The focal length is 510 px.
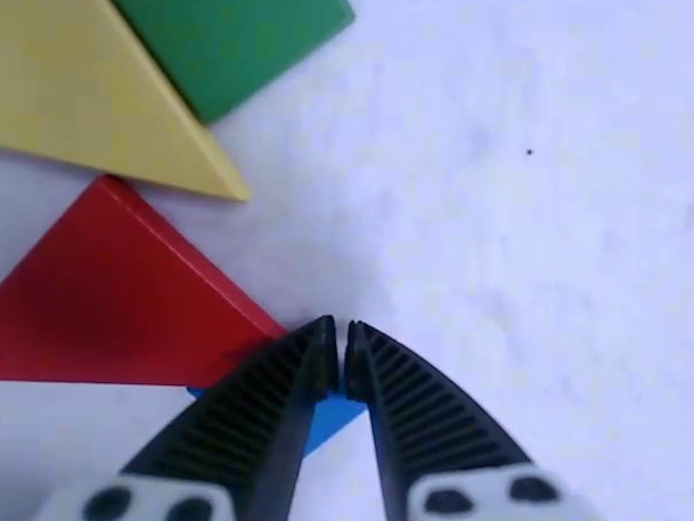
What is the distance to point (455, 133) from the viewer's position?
0.11 m

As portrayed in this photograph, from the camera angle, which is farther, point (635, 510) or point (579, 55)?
point (635, 510)

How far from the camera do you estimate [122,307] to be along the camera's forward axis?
0.11 meters

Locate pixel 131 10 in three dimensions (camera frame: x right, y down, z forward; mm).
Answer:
(-39, -45, 94)

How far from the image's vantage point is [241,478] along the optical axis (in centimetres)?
8.3

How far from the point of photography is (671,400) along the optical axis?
0.13 meters

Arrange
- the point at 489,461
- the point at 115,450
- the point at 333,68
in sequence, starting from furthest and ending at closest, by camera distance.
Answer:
the point at 115,450 → the point at 333,68 → the point at 489,461

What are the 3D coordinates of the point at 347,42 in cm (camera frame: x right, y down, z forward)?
(0.0, -4.4, 10.4)

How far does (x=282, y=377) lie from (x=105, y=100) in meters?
0.06

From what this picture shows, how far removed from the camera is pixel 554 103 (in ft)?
0.35

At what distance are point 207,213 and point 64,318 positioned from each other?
3.8 cm

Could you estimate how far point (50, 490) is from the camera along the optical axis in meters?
0.14

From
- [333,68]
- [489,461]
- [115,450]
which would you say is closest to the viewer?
[489,461]

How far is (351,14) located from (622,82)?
0.06 m

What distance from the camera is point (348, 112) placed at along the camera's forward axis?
0.11 meters

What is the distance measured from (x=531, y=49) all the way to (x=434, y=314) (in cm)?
6.1

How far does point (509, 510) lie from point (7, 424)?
13.0 centimetres

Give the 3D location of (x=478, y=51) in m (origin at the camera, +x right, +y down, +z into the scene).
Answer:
(0.027, -0.042, 0.104)

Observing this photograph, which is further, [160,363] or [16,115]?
[160,363]

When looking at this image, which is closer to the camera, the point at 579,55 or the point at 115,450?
the point at 579,55

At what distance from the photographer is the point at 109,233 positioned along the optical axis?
0.354ft

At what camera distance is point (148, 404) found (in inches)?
5.28

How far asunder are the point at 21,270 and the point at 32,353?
20 mm
